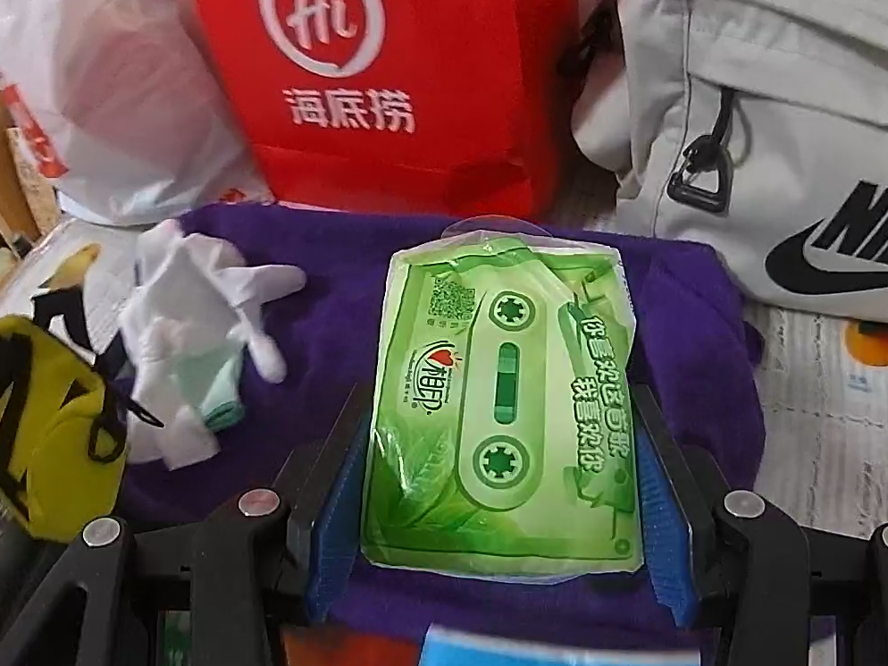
Say how far the green tissue pack @ (505, 409) is from the grey Nike bag @ (849, 159). Answer in cm. Round it.
Answer:
22 cm
Give me the depth of the green tissue pack. Answer in cm. Round it.
Answer:
10 cm
gripper aperture needed for the green tissue pack, in cm? Round it.
Answer:
5 cm
How far away does the purple towel sit from the point where this was shot, in cm? Round it.
Answer:
31 cm
